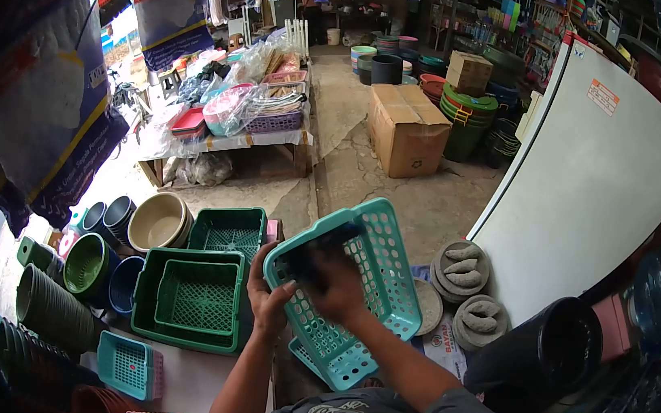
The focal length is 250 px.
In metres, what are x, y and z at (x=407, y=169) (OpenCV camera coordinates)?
(0.600, -0.287, 1.865)

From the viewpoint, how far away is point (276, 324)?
30.8 centimetres

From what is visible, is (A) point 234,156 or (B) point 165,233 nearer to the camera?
(B) point 165,233

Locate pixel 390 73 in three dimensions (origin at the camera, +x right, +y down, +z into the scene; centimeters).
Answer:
(53.6, -122.7, 201.2)

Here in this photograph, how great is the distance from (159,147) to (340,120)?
1749 millimetres

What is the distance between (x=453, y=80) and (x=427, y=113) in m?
0.444

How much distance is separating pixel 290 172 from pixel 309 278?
1652mm

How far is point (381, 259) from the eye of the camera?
0.484 m

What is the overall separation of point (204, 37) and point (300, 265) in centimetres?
47.3

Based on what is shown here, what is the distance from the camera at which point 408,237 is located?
162.4cm

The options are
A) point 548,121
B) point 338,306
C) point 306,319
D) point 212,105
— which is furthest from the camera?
point 212,105

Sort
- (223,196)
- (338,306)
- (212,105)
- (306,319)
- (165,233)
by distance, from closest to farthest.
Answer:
(338,306) → (306,319) → (165,233) → (212,105) → (223,196)

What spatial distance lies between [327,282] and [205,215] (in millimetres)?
898

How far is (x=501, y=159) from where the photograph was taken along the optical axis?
189.0 cm

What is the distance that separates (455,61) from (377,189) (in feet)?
4.048

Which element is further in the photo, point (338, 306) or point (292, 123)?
point (292, 123)

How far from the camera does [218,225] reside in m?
1.081

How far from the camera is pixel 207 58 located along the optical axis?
223.1cm

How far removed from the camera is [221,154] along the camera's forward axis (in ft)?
5.887

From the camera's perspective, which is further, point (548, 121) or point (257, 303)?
point (548, 121)

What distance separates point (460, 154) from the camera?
6.436 feet

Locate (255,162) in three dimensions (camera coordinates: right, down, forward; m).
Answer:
(-0.608, -0.353, 1.936)

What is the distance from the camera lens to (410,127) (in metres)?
1.586
